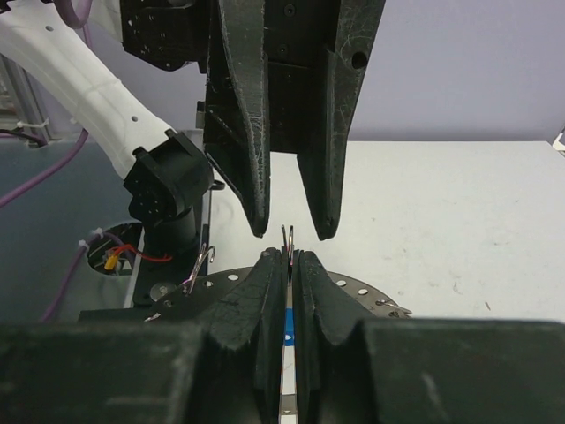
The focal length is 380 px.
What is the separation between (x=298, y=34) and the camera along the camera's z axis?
0.173 metres

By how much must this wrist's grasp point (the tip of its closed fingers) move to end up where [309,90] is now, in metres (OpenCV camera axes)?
(0.010, -0.077, 0.037)

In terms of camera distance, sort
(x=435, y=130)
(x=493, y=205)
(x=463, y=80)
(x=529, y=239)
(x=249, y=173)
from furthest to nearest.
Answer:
(x=435, y=130)
(x=463, y=80)
(x=493, y=205)
(x=529, y=239)
(x=249, y=173)

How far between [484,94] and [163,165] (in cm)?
64.2

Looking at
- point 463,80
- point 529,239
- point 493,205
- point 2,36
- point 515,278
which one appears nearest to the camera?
point 2,36

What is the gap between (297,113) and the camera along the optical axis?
0.200 m

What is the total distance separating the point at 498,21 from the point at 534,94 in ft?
0.629

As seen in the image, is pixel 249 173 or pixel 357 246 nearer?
pixel 249 173

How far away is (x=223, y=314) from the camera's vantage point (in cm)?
8.5

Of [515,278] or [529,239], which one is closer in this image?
[515,278]

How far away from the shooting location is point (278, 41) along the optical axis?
17.4 cm

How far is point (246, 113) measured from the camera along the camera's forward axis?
0.510 feet

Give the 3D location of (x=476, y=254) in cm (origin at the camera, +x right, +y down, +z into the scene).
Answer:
(27.6, 6.1, 53.4)

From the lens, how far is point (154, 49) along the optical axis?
0.956ft

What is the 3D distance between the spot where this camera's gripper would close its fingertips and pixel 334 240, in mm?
396

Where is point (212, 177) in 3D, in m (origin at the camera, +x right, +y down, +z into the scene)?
(-0.081, -0.039, 0.447)

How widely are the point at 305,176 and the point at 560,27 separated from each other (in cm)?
73.7

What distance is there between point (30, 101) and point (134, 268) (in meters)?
0.373

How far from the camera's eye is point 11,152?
25.46 inches

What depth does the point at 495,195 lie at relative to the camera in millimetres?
642

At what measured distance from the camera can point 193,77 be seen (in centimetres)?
65.7

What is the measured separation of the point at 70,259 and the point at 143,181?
17.1 cm

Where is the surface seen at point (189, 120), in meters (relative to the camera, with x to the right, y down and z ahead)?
(-0.171, -0.169, 0.714)

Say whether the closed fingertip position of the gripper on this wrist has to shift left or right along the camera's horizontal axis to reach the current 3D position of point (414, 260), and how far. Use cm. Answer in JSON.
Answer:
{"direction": "right", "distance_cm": 17.8}

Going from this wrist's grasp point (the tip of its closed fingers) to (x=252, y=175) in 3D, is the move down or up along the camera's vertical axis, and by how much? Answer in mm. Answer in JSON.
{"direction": "up", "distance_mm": 33}

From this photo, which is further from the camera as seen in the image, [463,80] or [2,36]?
[463,80]

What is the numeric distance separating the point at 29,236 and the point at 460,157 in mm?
723
